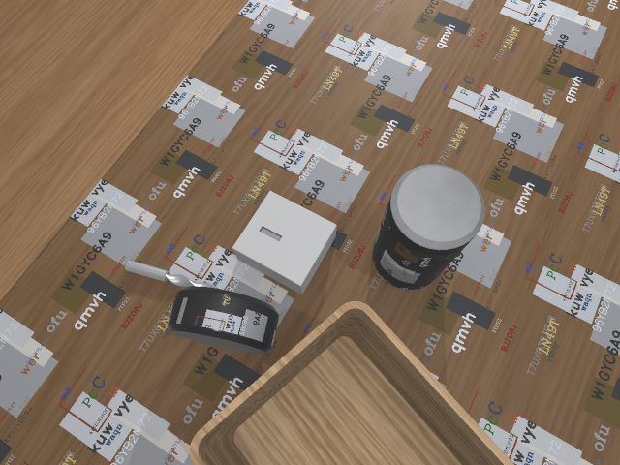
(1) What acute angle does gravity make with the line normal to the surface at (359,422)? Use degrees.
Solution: Roughly 0°.
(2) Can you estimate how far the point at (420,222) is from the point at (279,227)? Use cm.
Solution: Roughly 14.1 centimetres.
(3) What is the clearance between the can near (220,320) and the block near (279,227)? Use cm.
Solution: Roughly 2.9 centimetres.
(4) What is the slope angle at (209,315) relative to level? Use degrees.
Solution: Roughly 3°.
